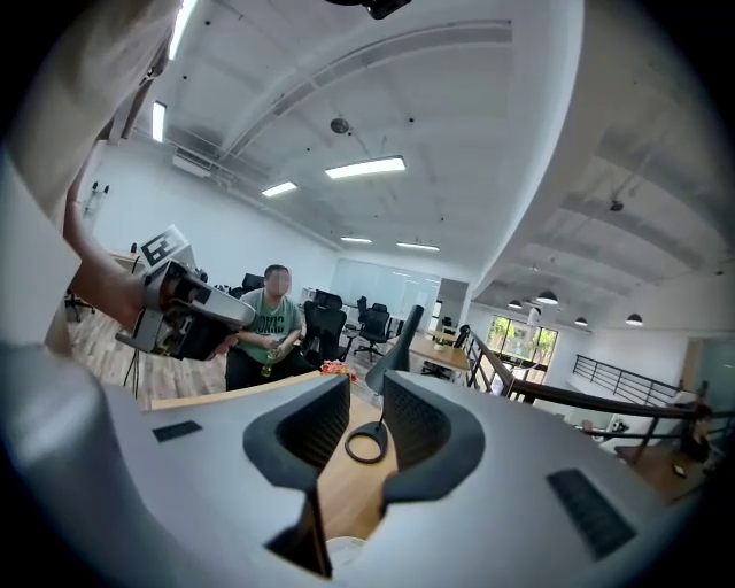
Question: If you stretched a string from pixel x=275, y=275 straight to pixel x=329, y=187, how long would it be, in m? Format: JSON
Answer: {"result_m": 3.905}

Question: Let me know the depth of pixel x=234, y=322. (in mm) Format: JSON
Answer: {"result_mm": 175}

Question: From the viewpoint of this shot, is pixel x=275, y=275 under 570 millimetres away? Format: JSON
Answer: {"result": false}

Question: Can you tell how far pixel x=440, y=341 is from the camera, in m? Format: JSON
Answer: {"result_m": 2.131}

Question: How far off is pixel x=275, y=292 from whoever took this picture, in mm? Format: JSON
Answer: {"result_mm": 1205}

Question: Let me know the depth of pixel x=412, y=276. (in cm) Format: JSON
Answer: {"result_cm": 560.2}

